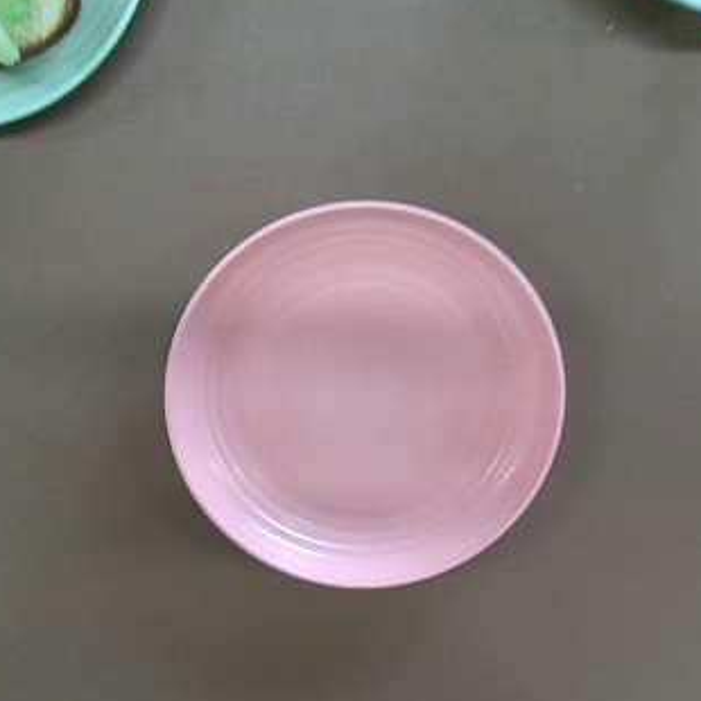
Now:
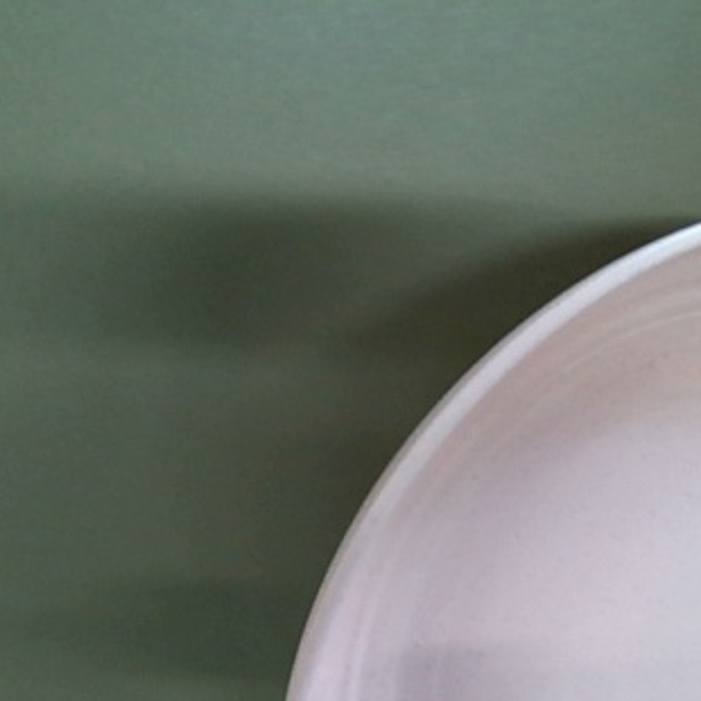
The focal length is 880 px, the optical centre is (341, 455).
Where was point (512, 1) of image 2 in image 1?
[304, 132]
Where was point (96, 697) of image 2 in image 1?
[130, 473]
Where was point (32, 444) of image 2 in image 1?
[99, 339]
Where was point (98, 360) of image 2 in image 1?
[129, 297]
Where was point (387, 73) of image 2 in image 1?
[253, 164]
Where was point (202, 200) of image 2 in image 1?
[175, 222]
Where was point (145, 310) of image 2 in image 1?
[151, 273]
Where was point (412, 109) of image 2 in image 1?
[265, 179]
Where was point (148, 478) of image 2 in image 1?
[153, 354]
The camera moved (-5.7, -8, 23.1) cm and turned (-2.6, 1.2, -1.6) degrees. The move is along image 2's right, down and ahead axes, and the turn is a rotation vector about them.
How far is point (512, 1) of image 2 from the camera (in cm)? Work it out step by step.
Same point in image 1: (304, 132)
Lens distortion: small
Without the rotation = (304, 132) rotated by (2.6, -1.2, 1.6) degrees = (294, 84)
Disparity in x = 294 − 512 = -218 px
Pixels from centre = 294 − 341 = -47 px
Depth = (focal length × move right − pixels from centre × move ahead) ÷ disparity = (880 × (-5.7) − (-47) × 23.1) ÷ (-218) = (-5016 − (-1085.7)) ÷ (-218) = -3930.3 ÷ (-218) = 18.0 cm
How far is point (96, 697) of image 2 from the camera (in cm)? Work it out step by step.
Same point in image 1: (130, 473)
Lens distortion: small
Without the rotation = (130, 473) rotated by (2.6, -1.2, 1.6) degrees = (110, 427)
Disparity in y = 427 − 697 = -270 px
Pixels from centre = 427 − 455 = -28 px
Depth = (focal length × move down − pixels from centre × move ahead) ÷ disparity = (880 × (-8) − (-28) × 23.1) ÷ (-270) = (-7040 − (-646.8)) ÷ (-270) = -6393.2 ÷ (-270) = 23.7 cm
